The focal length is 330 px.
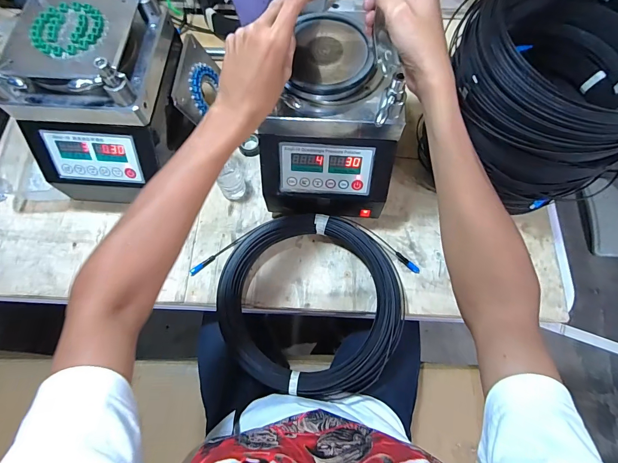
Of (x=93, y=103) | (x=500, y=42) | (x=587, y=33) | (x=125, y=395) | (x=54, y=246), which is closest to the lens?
(x=125, y=395)

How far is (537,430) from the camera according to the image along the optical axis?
240 millimetres

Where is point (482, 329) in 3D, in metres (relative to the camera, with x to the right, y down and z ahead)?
(0.170, 0.096, 0.326)

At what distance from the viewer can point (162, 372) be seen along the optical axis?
2.312 ft

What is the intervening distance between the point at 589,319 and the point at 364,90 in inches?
61.18

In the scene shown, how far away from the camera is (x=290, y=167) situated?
21.80 inches

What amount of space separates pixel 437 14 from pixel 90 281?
0.422 m

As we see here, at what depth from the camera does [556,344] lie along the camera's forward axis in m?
1.334

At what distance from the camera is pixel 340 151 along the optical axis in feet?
1.747

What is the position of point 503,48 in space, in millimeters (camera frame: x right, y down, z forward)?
(263, -248, 449)

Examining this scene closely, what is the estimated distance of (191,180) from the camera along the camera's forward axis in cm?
35.9

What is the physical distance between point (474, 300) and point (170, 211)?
33.0 cm

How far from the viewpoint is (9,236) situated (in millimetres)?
674

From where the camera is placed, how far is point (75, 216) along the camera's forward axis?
685mm

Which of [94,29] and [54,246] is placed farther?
[54,246]

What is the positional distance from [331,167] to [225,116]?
8.52 inches

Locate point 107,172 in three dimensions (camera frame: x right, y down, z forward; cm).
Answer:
(-35.3, -10.4, 58.2)

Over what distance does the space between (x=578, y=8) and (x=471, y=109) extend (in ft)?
0.877

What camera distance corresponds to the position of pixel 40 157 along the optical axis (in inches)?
22.63

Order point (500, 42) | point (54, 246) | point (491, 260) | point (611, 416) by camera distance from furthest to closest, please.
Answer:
point (611, 416)
point (54, 246)
point (500, 42)
point (491, 260)

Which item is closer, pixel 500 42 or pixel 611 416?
pixel 500 42

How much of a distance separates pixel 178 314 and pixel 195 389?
74.9cm

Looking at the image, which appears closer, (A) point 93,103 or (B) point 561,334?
(A) point 93,103
